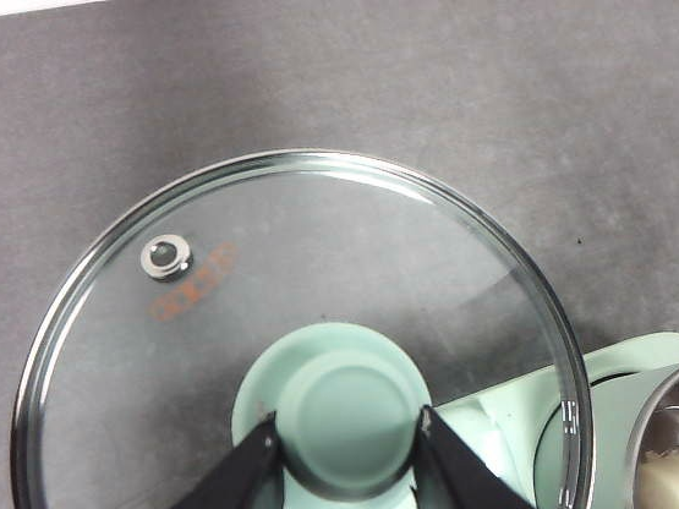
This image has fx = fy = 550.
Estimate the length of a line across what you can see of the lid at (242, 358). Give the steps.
Actual span ≈ 14.9 cm
Edge pixels: (22, 377), (571, 331)
Span in the image = √((571 - 22)² + (377 - 331)²) = 551 px
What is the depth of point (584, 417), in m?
0.158
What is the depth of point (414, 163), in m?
0.451
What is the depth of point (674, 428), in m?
0.320
